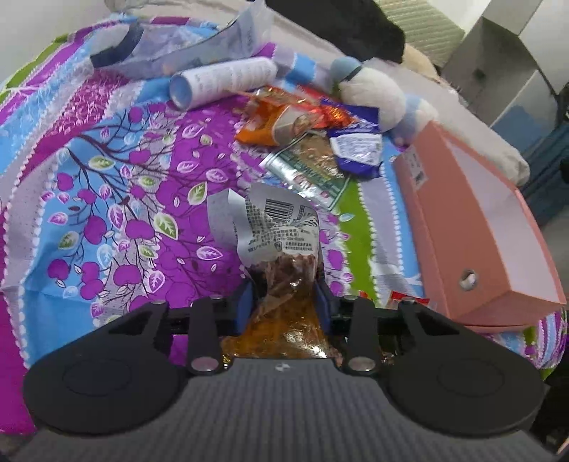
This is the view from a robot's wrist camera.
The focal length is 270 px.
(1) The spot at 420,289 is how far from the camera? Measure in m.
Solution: 0.306 meters
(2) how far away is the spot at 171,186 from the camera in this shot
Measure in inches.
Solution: 9.8 inches
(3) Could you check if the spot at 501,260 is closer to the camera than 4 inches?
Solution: no
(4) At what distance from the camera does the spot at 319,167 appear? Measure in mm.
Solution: 356 millimeters
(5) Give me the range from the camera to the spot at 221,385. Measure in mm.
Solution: 52 millimeters
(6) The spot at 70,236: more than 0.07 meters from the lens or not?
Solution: yes
